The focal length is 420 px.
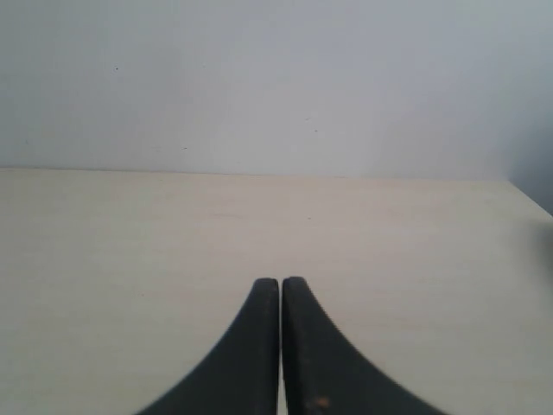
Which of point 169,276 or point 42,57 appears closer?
point 169,276

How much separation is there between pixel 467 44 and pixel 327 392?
25.71 inches

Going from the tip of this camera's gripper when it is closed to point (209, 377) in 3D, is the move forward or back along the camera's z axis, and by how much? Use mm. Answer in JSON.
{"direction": "back", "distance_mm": 49}

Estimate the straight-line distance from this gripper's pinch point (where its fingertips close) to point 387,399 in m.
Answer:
0.058

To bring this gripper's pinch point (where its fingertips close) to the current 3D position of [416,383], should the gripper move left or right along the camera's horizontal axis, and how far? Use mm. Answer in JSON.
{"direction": "right", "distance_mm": 115}

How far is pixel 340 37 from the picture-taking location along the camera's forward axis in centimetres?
60.3

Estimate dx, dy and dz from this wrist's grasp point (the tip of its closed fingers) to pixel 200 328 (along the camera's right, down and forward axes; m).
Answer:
(-0.069, 0.093, 0.273)

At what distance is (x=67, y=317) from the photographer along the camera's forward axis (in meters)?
0.399

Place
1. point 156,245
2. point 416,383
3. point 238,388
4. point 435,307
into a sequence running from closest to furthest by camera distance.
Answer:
point 238,388 → point 416,383 → point 435,307 → point 156,245

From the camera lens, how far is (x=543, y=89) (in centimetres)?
64.9

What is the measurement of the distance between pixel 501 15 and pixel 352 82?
0.714 feet

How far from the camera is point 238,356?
0.078m

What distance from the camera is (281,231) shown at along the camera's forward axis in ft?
1.805

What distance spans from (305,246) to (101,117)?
14.86 inches

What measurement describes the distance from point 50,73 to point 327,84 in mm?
402

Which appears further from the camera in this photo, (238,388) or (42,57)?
(42,57)

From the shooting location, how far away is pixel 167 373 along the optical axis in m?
0.349

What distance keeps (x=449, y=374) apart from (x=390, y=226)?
242mm

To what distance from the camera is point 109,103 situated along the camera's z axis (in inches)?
25.38

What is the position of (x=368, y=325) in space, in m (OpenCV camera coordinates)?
(0.089, 0.128, 0.407)

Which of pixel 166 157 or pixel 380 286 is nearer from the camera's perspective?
pixel 380 286

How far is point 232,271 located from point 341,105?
0.323 meters

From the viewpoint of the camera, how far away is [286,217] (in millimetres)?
583

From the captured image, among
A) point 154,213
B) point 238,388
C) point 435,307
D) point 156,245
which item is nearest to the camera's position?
point 238,388

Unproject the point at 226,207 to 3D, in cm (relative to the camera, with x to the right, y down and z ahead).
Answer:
(-6.8, 2.3, 60.3)

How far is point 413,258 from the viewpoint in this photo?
1.674 ft

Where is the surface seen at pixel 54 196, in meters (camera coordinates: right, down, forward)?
(-0.310, 0.008, 0.607)
